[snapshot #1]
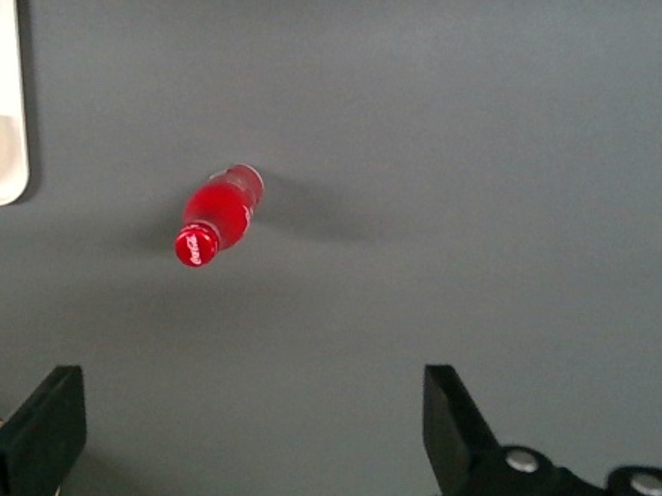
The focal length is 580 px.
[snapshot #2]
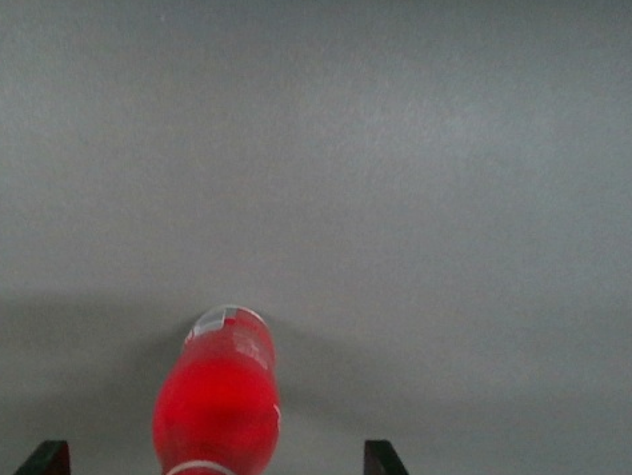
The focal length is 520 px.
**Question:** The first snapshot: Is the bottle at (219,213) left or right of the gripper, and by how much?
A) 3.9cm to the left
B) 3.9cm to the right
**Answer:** A

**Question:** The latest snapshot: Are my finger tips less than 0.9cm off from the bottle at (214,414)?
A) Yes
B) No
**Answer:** B

